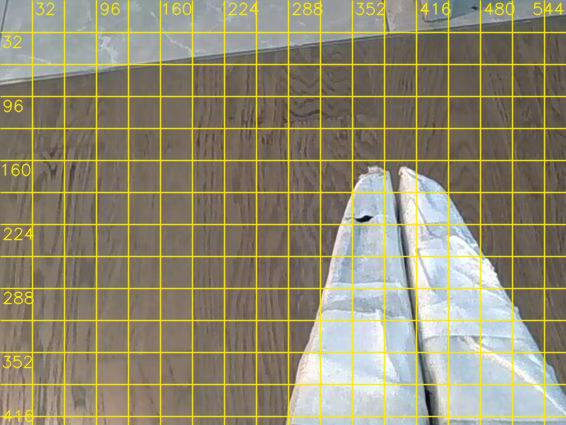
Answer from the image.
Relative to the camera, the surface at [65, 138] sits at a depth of 0.869 metres.
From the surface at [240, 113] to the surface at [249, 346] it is 0.337 metres.
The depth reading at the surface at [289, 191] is 0.784 metres.
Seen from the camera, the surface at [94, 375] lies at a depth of 0.713 metres.
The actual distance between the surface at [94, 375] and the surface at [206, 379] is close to 0.136 metres.
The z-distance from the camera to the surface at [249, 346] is 0.702 metres.
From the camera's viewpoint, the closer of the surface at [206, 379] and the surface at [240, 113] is the surface at [206, 379].
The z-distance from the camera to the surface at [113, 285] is 0.760 metres.
